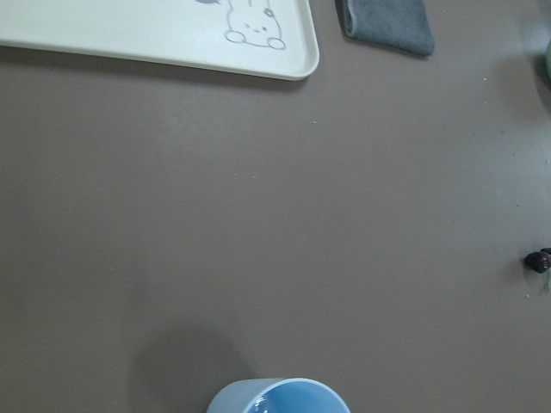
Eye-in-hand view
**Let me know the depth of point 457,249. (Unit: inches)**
around 16.2 inches

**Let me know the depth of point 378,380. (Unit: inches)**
around 13.0 inches

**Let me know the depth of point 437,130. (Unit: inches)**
around 17.6 inches

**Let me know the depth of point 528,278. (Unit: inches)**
around 17.6 inches

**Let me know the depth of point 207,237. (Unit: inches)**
around 11.8 inches

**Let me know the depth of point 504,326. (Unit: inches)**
around 16.2 inches

